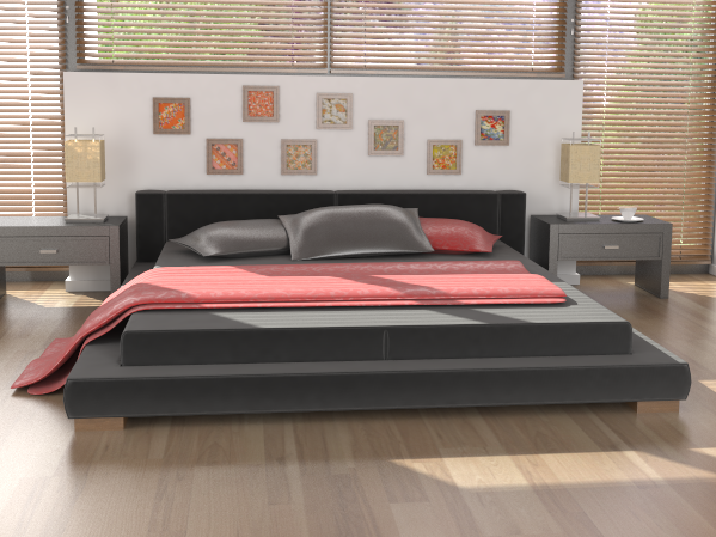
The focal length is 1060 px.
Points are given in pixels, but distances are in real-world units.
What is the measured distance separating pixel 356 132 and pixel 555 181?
1198 millimetres

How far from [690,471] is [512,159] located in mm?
3104

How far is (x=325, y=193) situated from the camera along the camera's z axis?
19.1 feet

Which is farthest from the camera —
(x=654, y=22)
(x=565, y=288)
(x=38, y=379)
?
(x=654, y=22)

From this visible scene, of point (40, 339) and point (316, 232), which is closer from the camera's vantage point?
point (40, 339)

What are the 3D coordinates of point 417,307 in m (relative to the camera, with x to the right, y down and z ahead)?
(0.23, 0.15, 4.11)

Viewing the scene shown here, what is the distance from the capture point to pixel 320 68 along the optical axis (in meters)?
6.18

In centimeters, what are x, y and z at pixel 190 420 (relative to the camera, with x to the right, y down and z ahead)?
(-58, 53, 373)

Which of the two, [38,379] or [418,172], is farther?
[418,172]

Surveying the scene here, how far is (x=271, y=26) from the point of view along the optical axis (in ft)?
20.0

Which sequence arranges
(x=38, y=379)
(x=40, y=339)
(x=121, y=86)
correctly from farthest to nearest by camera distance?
(x=121, y=86) → (x=40, y=339) → (x=38, y=379)

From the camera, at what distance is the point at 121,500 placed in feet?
9.94

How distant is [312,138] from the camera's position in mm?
5942

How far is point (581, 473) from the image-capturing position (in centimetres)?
324

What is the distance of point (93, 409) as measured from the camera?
3582mm

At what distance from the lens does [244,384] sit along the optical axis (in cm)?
362

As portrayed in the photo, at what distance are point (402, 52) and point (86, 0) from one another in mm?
1820

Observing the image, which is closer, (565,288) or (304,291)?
(304,291)

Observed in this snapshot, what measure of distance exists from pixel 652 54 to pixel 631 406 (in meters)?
3.16

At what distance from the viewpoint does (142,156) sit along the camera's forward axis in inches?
231

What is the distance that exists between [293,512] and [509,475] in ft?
2.28

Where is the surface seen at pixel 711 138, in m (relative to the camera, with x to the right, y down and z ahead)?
(2.21, -0.81, 6.52)

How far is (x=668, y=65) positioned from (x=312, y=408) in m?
3.81
